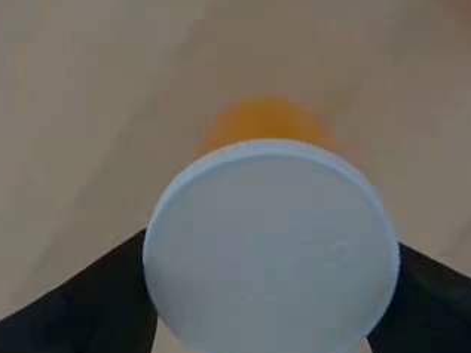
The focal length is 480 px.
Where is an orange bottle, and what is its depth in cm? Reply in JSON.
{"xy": [272, 257], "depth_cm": 8.2}
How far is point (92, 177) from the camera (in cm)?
18.2
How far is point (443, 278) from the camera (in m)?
0.08
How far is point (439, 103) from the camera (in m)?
0.16
